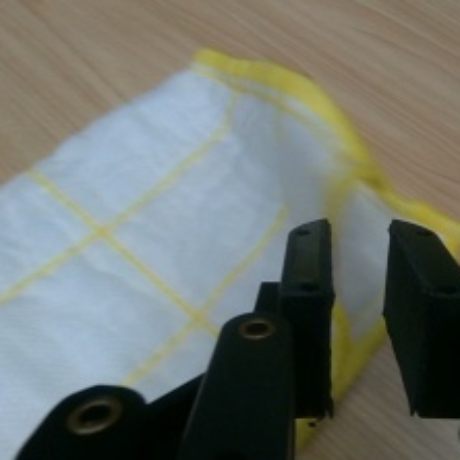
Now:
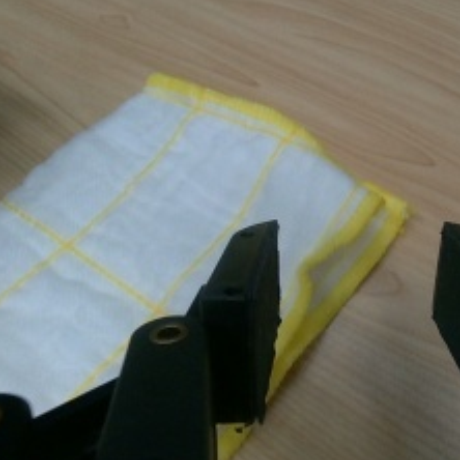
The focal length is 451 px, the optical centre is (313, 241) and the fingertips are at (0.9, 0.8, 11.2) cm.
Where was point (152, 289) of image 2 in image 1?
[192, 292]
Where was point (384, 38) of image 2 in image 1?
[443, 46]
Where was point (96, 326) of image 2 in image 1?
[129, 328]
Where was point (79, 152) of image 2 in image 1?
[118, 127]
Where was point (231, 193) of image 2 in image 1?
[276, 195]
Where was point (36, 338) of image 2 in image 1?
[63, 335]
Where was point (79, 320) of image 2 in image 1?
[111, 319]
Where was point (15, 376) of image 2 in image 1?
[39, 375]
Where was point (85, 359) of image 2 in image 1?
[117, 364]
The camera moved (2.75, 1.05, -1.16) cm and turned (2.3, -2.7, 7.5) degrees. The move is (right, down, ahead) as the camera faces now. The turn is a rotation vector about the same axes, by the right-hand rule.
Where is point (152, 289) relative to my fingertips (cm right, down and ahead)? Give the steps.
Same point in image 1: (192, 292)
Lens distortion: small
Corrected for the turn = (192, 292) rotated by (-2.3, 2.7, -7.5) degrees = (223, 324)
Disparity in x = 223 - 152 = 71 px
Pixels from centre = 223 - 313 = -90 px
Depth = (focal length * move right - pixels from centre * move ahead) / disparity = (451 * 2.75 - (-90) * (-1.16)) / 71 = (1240.25 - 104.4) / 71 = 1135.85 / 71 = 16.0 cm
Right of the camera = (x - centre x) * depth / focal length = (152 - 313) * 16.0 / 451 = -5.7 cm
Down from the camera = (y - centre y) * depth / focal length = (289 - 241) * 16.0 / 451 = 1.7 cm
Offset = (right, down, depth) - fingertips = (-5.7, 1.7, 16.0) - (0.9, 0.8, 11.2) = (-6.6, 0.9, 4.8) cm
Between the fingers? no
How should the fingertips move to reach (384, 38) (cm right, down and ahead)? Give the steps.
Same point in image 1: (443, 46)
Lens distortion: small
Corrected for the turn = (443, 46) rotated by (-2.3, 2.7, -7.5) degrees = (438, 48)
Disparity in x = 438 - 384 = 54 px
Pixels from centre = 438 - 313 = 125 px
Depth = (focal length * move right - pixels from centre * move ahead) / disparity = (451 * 2.75 - 125 * (-1.16)) / 54 = (1240.25 - (-145)) / 54 = 1385.25 / 54 = 25.7 cm
Right of the camera = (x - centre x) * depth / focal length = (384 - 313) * 25.7 / 451 = 4.0 cm
Down from the camera = (y - centre y) * depth / focal length = (38 - 241) * 25.7 / 451 = -11.6 cm
Offset = (right, down, depth) - fingertips = (4.0, -11.6, 25.7) - (0.9, 0.8, 11.2) = (3.1, -12.4, 14.5) cm
Between the fingers? no
